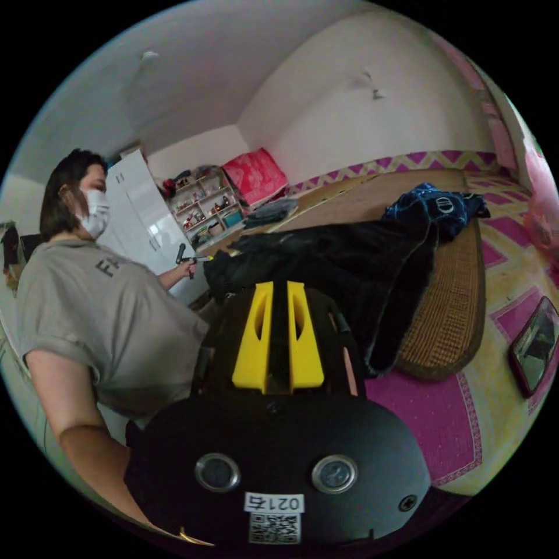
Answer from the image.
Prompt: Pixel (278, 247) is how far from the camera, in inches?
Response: 30.4 in

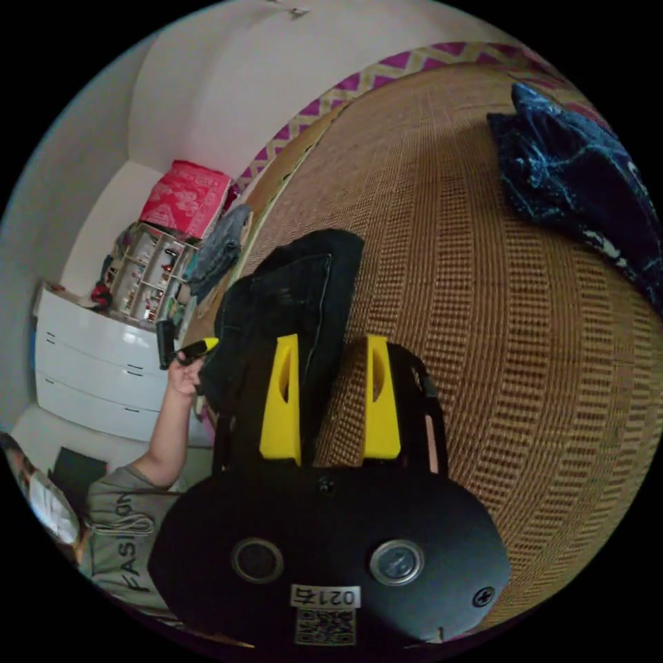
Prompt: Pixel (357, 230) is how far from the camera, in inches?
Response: 12.8 in

